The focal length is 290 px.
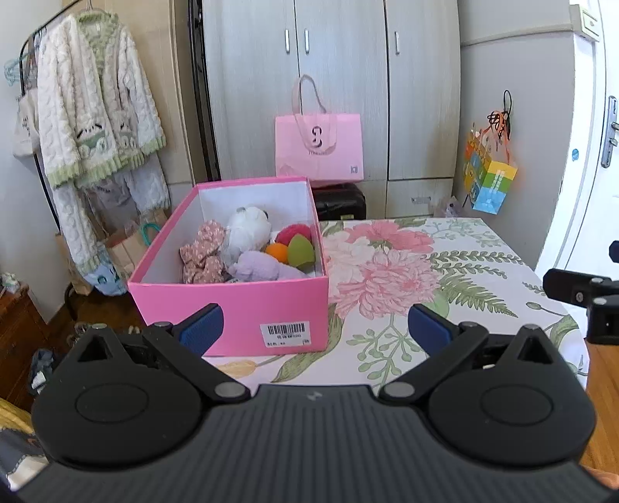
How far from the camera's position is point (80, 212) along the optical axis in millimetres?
756

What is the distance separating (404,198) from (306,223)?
0.866 meters

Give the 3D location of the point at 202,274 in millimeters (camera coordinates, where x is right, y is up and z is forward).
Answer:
(-143, -47, 355)

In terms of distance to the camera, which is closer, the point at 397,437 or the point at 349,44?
the point at 397,437

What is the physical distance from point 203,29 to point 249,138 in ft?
1.642

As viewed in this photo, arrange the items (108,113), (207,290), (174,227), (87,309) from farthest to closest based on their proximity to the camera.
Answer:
(87,309), (108,113), (174,227), (207,290)

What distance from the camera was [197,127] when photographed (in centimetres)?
121.7

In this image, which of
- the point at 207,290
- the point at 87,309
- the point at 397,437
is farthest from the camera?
the point at 87,309

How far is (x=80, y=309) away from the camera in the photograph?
1.214m

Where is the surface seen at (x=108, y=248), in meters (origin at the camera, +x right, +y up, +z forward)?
(-0.833, -0.041, 0.970)

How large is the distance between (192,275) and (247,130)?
850 mm

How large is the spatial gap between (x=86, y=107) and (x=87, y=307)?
1.137m

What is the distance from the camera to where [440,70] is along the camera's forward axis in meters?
0.980

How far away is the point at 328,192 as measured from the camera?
1.049 metres

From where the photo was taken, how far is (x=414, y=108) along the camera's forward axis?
106.4 cm

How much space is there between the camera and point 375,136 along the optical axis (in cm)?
111.6

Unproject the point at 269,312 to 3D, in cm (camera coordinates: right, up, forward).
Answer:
(-4.2, -7.1, 27.2)

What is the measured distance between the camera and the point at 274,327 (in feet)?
0.931

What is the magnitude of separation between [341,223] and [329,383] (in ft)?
1.158

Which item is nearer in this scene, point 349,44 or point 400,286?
point 400,286

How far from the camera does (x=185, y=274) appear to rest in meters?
0.379

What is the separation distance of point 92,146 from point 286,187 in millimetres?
757

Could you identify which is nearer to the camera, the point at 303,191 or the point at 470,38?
the point at 303,191
